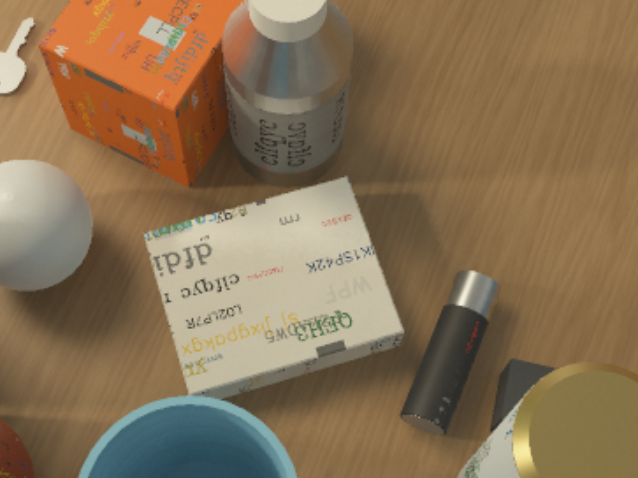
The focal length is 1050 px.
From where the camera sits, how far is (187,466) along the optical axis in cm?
43.9

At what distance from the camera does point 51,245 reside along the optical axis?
43.1cm

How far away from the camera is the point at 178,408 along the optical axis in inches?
13.94

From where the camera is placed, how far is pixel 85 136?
1.644 feet

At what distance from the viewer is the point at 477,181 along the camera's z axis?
0.499m

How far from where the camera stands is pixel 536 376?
0.436 metres

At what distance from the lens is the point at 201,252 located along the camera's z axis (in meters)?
0.458
